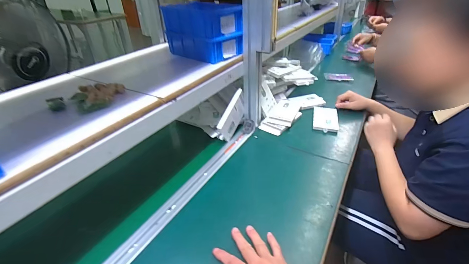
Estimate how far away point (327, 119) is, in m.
0.829
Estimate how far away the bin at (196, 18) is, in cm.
65.9
